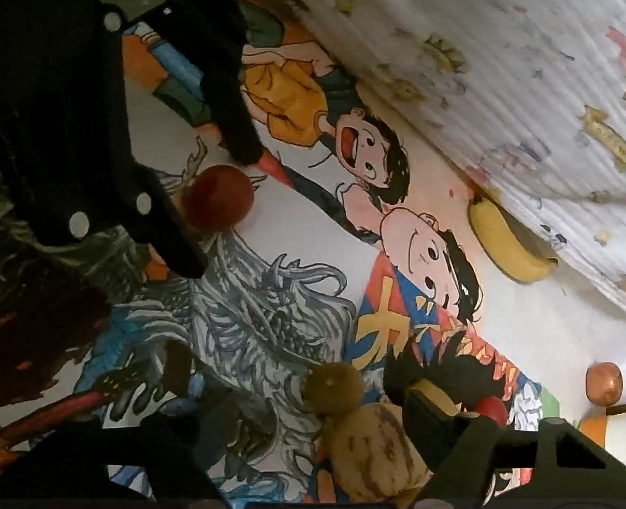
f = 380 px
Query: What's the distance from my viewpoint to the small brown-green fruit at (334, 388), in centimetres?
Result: About 17.2 cm.
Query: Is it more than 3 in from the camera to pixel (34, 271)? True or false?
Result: true
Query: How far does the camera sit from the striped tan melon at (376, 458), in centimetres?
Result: The striped tan melon at (376, 458) sits about 14.8 cm away.
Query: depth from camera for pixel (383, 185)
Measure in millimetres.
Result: Pixel (383, 185) sits about 284 mm away.
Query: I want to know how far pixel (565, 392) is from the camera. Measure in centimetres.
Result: Close to 38.1 cm.
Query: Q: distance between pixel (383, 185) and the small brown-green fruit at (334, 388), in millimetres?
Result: Just about 165 mm.
